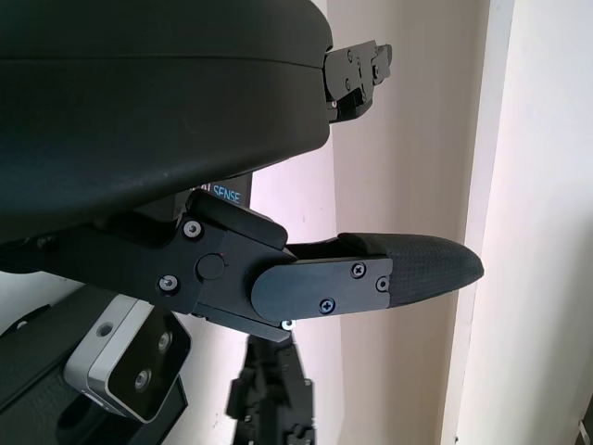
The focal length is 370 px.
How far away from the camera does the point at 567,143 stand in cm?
38.7

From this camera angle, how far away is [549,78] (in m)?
0.373

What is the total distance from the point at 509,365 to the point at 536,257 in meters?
0.170

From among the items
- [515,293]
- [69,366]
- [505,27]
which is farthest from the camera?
[515,293]

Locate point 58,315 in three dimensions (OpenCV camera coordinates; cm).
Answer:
(-8.9, 3.5, 13.5)

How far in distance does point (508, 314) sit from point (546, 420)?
179 mm

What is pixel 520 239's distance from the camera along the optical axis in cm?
43.7

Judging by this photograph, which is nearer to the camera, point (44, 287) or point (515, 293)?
point (44, 287)

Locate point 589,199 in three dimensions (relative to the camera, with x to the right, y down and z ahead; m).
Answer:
(0.324, -0.024, 0.397)

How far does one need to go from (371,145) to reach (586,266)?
290mm

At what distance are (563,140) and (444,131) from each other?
0.398 ft

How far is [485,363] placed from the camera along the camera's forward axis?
1.683 feet

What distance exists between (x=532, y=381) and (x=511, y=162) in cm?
31.1

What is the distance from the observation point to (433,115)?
16.78 inches

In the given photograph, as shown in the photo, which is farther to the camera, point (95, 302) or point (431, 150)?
point (431, 150)

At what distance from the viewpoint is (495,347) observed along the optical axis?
19.64 inches

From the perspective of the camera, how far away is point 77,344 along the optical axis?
0.121 meters

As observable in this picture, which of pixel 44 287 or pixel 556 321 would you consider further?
pixel 556 321

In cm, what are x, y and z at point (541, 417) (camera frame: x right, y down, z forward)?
(34.9, 27.9, 51.2)

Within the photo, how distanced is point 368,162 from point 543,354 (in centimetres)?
34.5

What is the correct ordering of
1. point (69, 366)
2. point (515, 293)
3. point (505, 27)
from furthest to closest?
point (515, 293), point (505, 27), point (69, 366)

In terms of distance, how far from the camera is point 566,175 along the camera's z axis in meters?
0.397

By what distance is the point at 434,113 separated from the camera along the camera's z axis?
1.395 feet
